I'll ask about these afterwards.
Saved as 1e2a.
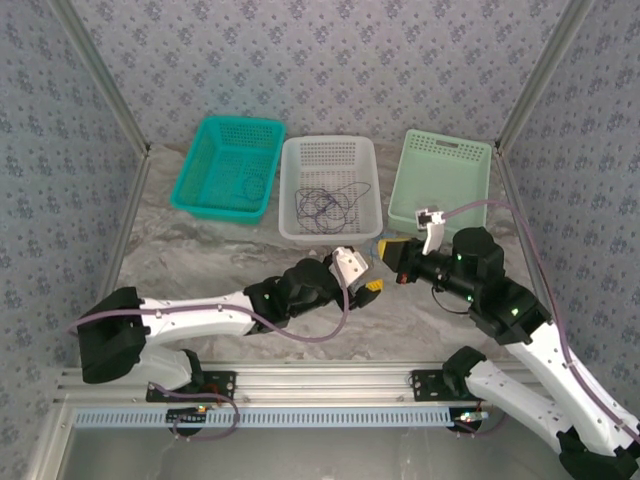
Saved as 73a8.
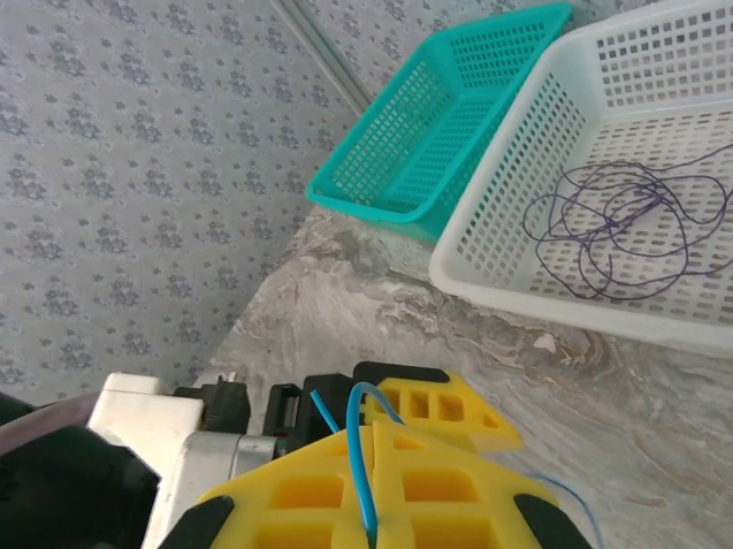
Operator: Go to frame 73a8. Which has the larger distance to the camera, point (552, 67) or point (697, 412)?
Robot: point (552, 67)
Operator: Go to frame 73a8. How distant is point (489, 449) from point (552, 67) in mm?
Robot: 463 millimetres
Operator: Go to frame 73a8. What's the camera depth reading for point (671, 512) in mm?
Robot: 299 millimetres
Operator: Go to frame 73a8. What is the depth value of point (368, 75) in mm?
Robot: 906 millimetres
